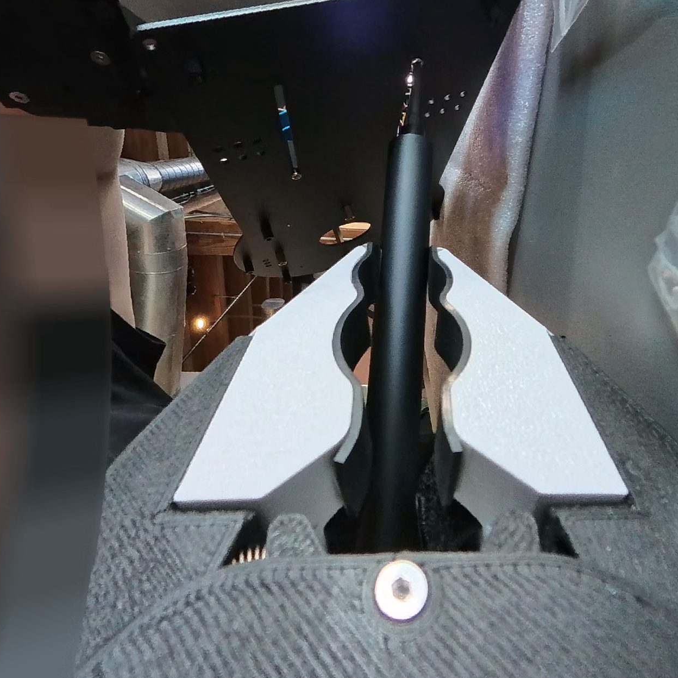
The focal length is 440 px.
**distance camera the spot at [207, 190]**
501.8 cm

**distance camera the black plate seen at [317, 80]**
15.5 cm

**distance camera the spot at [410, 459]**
12.2 cm

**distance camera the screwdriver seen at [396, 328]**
13.0 cm

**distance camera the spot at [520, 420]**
7.3 cm

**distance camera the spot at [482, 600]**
5.1 cm

